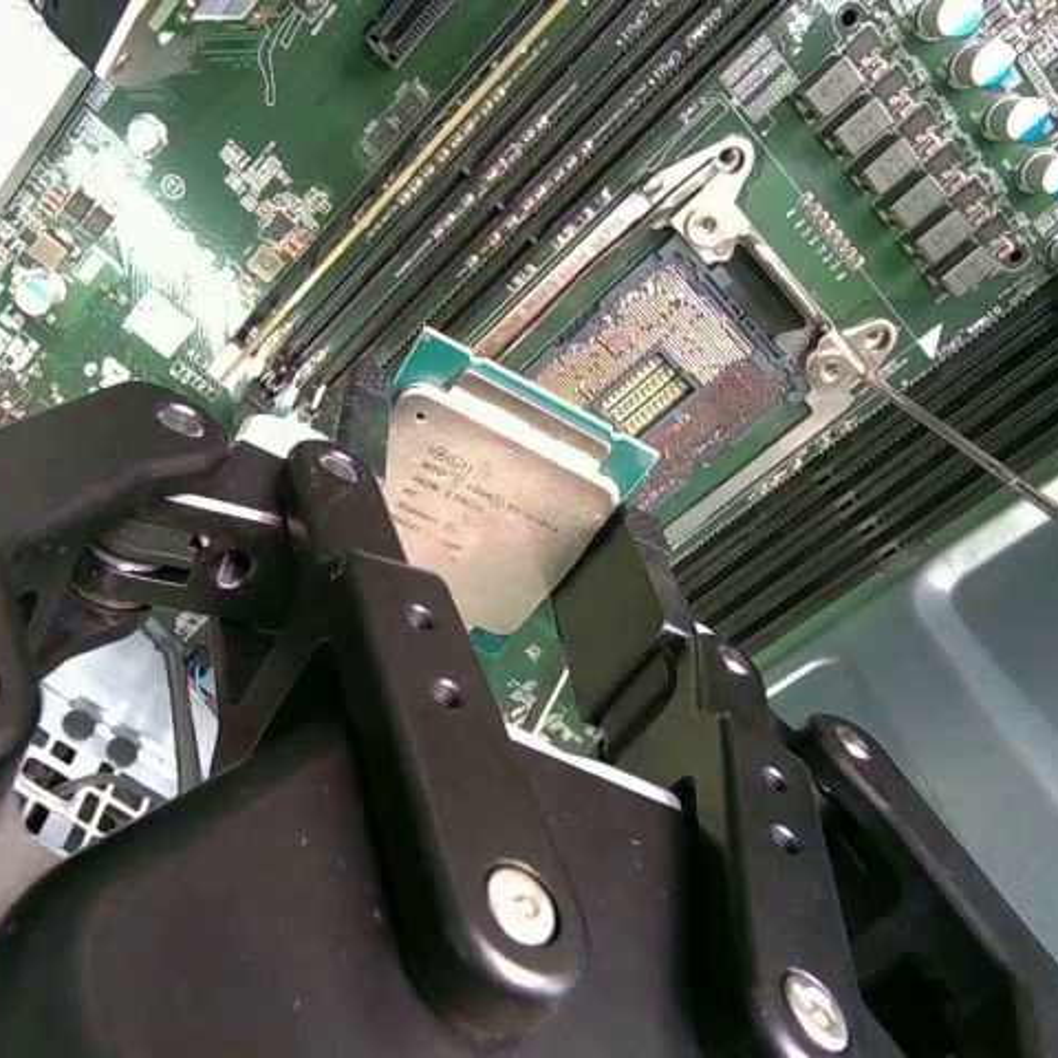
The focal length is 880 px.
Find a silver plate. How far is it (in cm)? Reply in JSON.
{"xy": [501, 494], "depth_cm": 15.0}
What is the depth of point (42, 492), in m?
0.09
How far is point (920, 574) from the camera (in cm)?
23.1
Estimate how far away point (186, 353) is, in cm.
20.9
